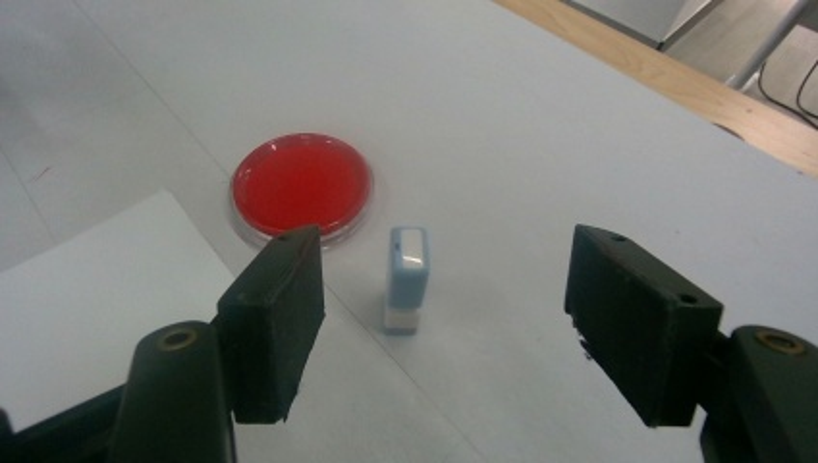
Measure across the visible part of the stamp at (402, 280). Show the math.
Physical size ≈ 1.5 cm
Edges: (388, 279), (427, 282)
Apparent size = √((427 - 388)² + (282 - 279)²) = 39 px
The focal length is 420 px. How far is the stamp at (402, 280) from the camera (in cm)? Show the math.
Depth = focal length × physical size / apparent size = 420 × 1.5 / 39 = 16.2 cm
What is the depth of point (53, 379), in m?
0.180
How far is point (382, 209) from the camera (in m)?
0.246
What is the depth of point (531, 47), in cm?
35.5
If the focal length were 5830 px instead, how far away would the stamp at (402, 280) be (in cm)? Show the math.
Depth = focal length × physical size / apparent size = 5830 × 1.5 / 39 = 224.2 cm
